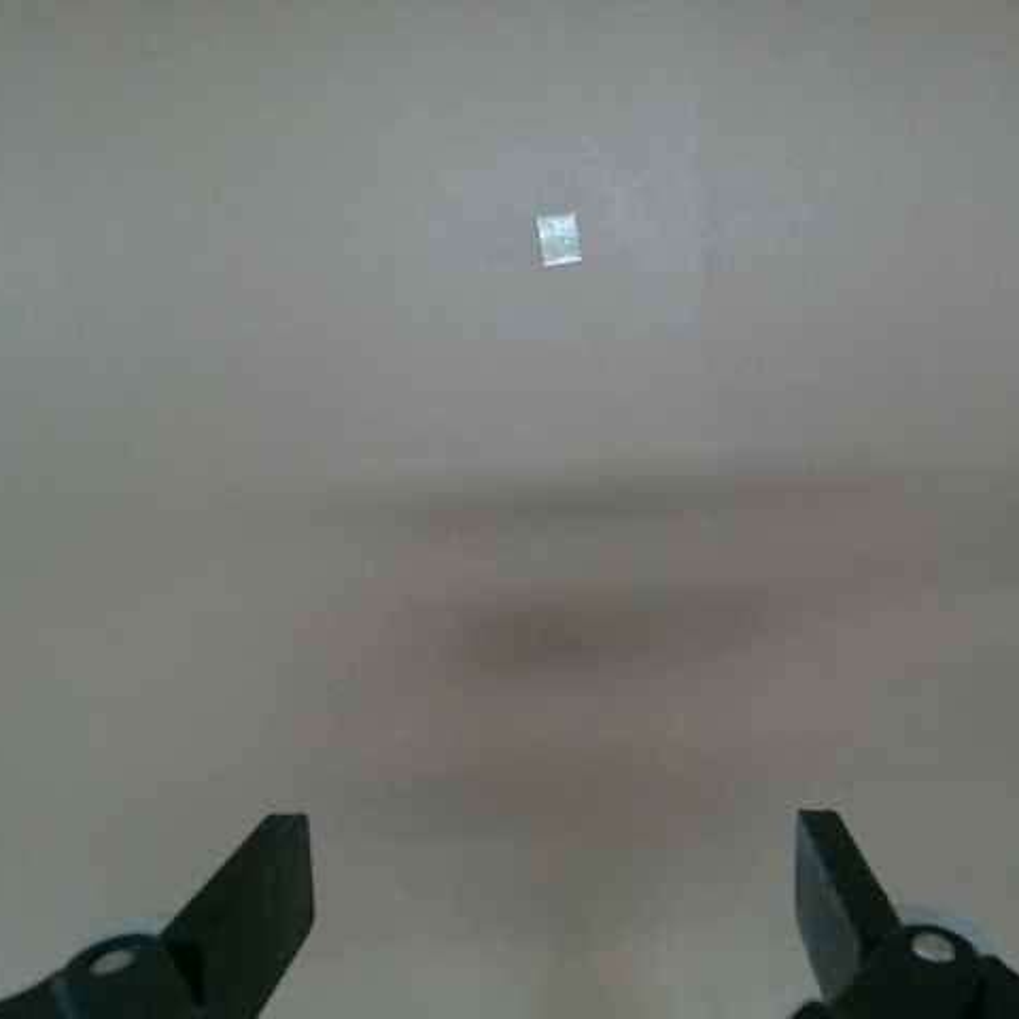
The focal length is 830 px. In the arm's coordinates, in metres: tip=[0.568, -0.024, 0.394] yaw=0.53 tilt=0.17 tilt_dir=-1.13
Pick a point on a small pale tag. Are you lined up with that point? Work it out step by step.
Small pale tag: pixel (559, 240)
Where the gripper would land: (597, 462)
Offset right in the picture ≈ -0.020 m
Offset up in the picture ≈ 0.142 m
Picture right, in the arm's axes = (cos(yaw), sin(yaw)) = (cos(0.53), sin(0.53)) = (0.863, 0.506)
Picture up, in the arm's axes = (-sin(yaw), cos(yaw)) = (-0.506, 0.863)
Move = offset right × picture right + offset up × picture up = -0.020 × (0.863, 0.506) + 0.142 × (-0.506, 0.863) = (-0.089, 0.112) m
New position = tip + move = (0.568, -0.024) + (-0.089, 0.112) = (0.479, 0.088) m
Distance to move = √((-0.089)² + 0.112²) = 0.143 m
Lined up (within 0.02 m)? 0.143 ≥ 0.02, so no
